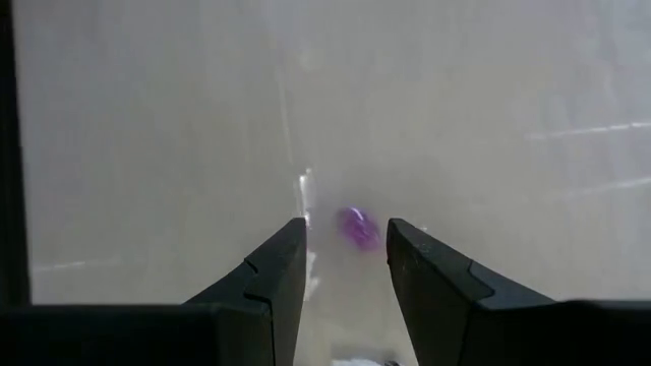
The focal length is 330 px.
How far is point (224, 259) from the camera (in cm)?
15.9
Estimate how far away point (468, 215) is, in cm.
15.6
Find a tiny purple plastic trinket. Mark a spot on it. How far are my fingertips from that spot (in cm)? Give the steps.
Where the fingertips would meet: pixel (356, 238), depth ≈ 10.9 cm
Tiny purple plastic trinket: pixel (358, 225), depth ≈ 15.9 cm
Ahead = object depth - fingertip depth = 15.9 - 10.9 = 5.0 cm
Right of the fingertips ≈ 0.6 cm
Down from the fingertips ≈ 0.2 cm
Total distance = √(ahead² + right² + down²) = √(5.0² + 0.6² + 0.2²) = 5.0 cm
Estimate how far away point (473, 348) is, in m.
0.060
